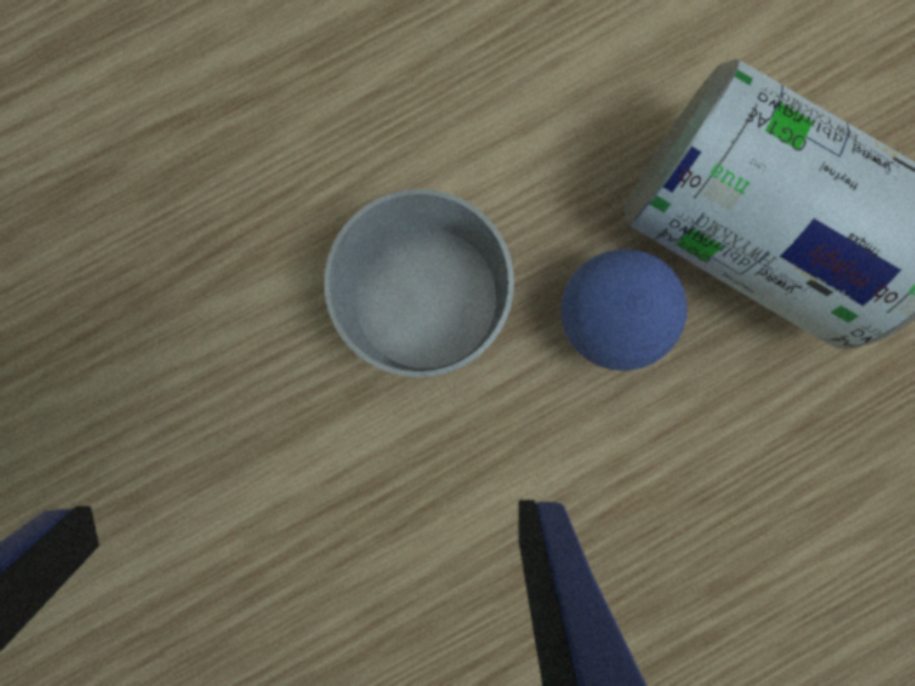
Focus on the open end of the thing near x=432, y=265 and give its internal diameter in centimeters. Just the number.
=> 7.0
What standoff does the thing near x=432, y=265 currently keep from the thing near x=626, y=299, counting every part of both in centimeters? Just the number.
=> 2.3
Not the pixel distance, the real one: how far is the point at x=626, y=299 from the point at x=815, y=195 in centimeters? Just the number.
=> 7.4
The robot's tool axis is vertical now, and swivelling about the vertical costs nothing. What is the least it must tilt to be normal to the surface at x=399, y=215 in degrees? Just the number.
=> 87
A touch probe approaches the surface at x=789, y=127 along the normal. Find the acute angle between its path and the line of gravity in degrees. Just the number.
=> 11
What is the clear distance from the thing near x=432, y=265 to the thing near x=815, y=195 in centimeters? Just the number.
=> 5.5
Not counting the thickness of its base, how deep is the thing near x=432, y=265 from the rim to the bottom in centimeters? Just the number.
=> 4.3
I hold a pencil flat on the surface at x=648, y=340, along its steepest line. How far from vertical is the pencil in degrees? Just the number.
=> 53
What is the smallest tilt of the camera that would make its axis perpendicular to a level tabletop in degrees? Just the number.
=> 4
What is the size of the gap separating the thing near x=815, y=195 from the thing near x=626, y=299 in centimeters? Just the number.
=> 0.7
